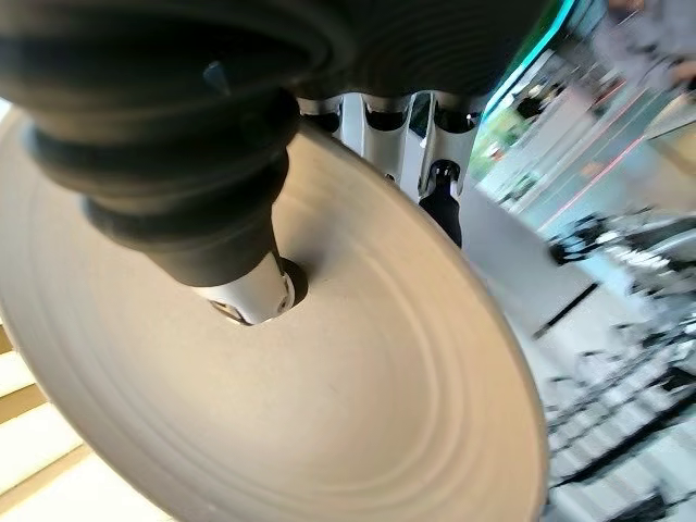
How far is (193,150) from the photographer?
0.049 m

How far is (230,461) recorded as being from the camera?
7.07 inches

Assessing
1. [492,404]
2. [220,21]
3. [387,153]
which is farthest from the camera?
[387,153]

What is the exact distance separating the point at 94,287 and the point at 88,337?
0.027 m

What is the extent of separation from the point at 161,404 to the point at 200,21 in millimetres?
178

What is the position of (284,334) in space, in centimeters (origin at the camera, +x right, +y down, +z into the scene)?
(-1.9, 2.3, 13.7)

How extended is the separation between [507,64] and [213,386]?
0.163 meters

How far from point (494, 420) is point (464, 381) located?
0.044 feet

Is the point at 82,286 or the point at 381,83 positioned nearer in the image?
the point at 381,83

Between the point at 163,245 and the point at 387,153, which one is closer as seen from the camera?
the point at 163,245

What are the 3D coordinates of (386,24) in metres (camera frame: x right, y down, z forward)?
(0.010, -0.047, 0.063)

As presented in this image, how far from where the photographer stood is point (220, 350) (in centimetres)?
15.4

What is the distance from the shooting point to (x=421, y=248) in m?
0.081

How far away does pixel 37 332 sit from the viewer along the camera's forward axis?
14.8 centimetres

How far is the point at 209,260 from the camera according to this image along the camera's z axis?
66 mm

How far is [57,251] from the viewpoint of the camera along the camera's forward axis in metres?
0.134

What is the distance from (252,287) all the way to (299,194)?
0.089 ft

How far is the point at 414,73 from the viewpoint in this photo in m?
0.078

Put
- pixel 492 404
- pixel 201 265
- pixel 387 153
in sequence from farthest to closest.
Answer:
pixel 387 153 > pixel 492 404 > pixel 201 265

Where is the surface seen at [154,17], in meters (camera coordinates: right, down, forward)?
(-0.020, -0.029, 0.038)

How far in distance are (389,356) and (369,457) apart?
2.21 inches

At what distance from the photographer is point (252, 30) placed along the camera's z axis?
0.145 feet
